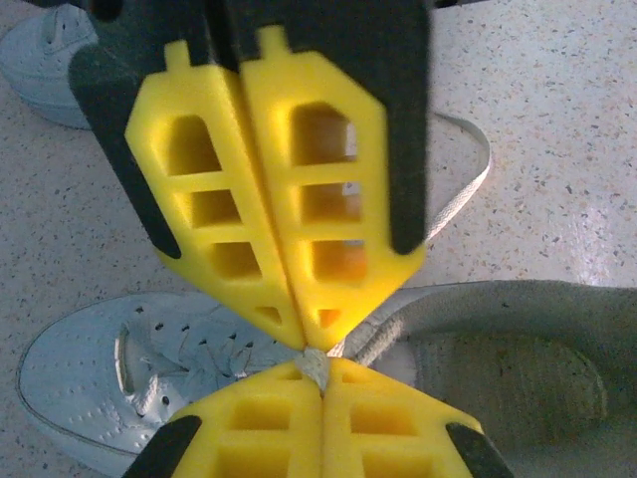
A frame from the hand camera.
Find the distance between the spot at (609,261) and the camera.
~8.3 inches
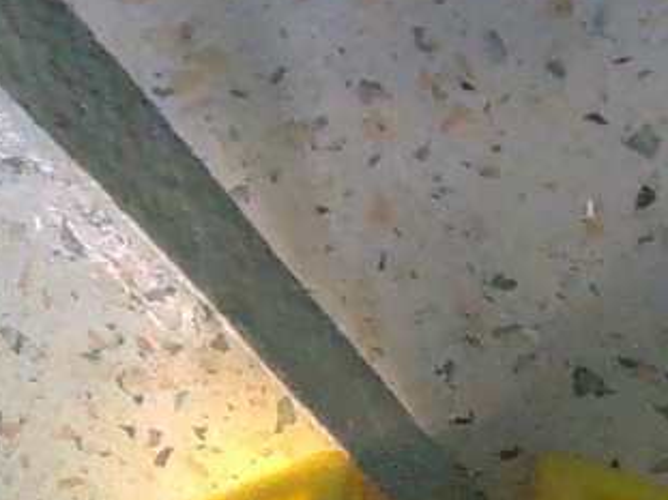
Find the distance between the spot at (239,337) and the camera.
~3.6 inches
